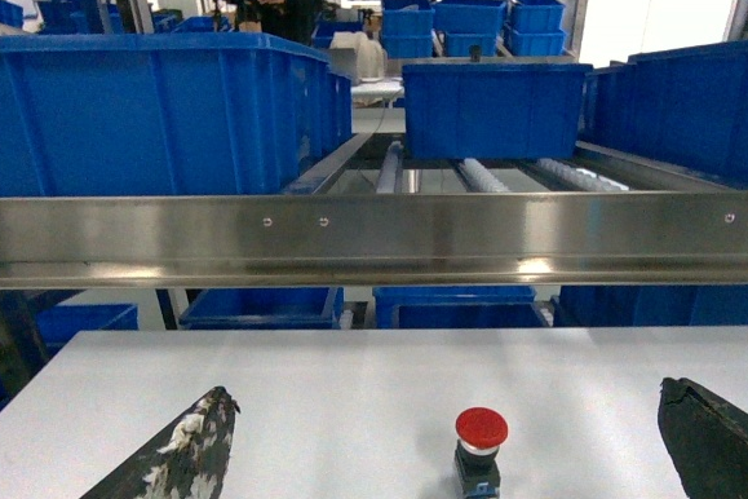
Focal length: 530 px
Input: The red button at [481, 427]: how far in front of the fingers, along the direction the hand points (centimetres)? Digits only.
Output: 19.9
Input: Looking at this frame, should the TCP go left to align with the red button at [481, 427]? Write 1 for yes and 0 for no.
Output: 0
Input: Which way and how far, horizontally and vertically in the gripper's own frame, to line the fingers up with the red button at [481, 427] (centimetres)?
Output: right 4.8, down 21.5
